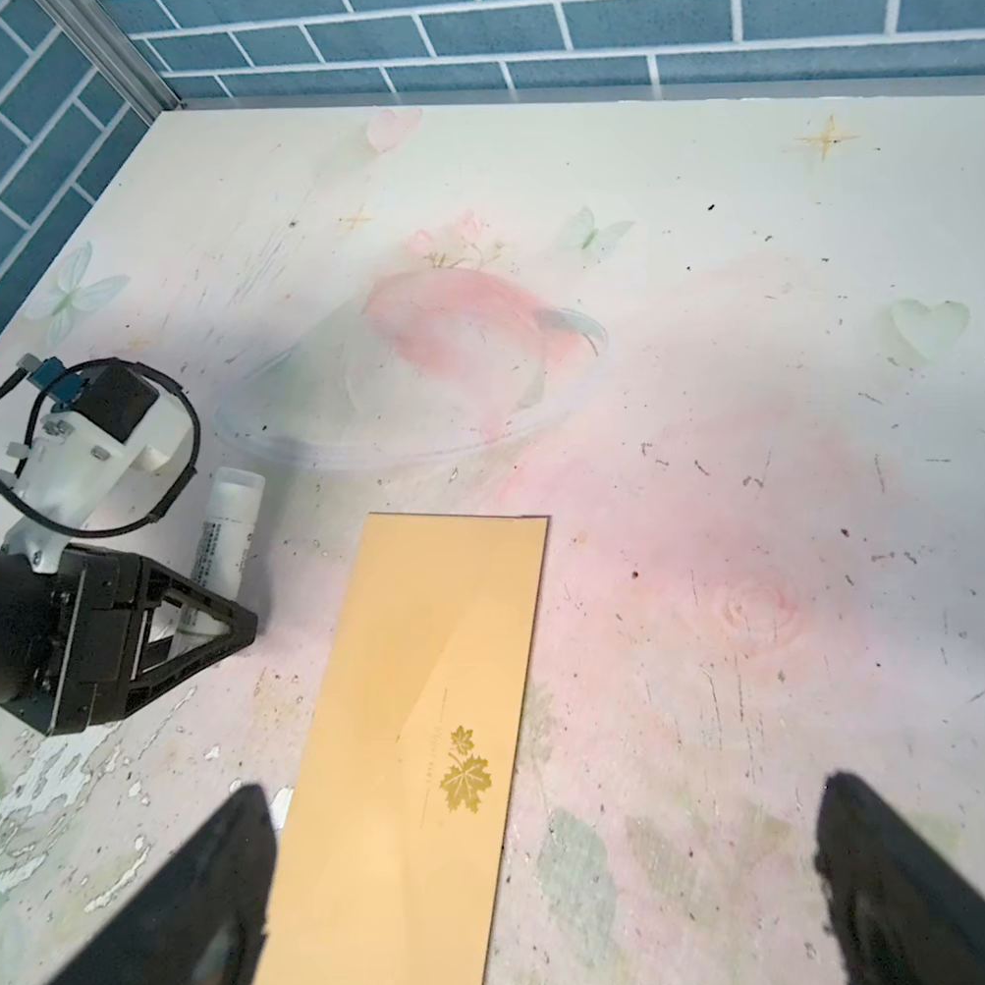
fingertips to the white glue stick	323 mm
